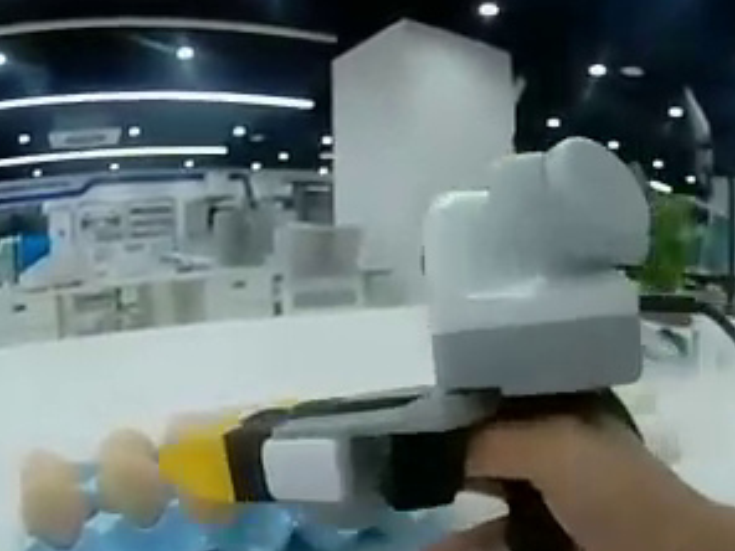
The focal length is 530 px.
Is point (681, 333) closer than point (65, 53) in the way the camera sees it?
Yes

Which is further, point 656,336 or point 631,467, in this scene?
point 656,336

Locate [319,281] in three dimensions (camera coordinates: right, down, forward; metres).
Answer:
(-0.295, 0.036, 3.235)

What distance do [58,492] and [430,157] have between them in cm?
362.2

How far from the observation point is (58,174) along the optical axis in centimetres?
507.6

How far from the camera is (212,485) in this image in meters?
0.17

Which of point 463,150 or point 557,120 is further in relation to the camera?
point 557,120

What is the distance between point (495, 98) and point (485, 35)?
613 mm

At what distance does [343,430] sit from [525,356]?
0.06 m

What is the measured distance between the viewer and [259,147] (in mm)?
5924

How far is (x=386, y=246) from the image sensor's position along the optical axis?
12.786ft

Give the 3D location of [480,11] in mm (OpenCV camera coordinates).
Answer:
(848, -1990, 3501)

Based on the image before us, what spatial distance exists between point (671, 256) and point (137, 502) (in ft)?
3.11

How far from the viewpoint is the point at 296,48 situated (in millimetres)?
4587

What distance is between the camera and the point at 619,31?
144.46 inches

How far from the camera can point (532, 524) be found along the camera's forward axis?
162 millimetres

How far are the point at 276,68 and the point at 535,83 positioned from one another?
2439 mm

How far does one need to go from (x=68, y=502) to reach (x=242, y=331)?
2.625 ft

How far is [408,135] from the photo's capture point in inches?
143.47

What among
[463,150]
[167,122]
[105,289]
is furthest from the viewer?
[167,122]

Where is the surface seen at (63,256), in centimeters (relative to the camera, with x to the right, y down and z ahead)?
(-169.9, -18.0, 264.3)

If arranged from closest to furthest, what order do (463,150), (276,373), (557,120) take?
(276,373), (463,150), (557,120)

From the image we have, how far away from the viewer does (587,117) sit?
4.95m
